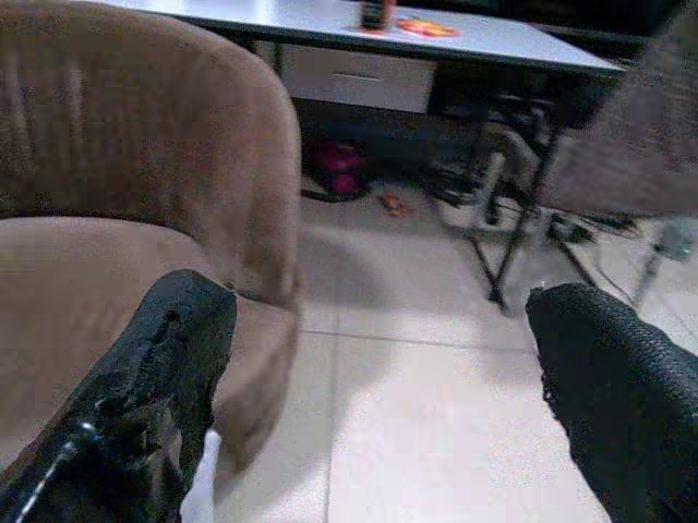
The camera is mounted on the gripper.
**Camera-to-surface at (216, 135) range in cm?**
Around 72.7 centimeters

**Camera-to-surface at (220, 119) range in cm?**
Around 72.8 centimeters

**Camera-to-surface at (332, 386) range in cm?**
Around 106.8 centimeters

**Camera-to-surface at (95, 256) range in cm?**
Around 75.7 centimeters

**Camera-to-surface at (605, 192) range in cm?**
Around 106.5 centimeters

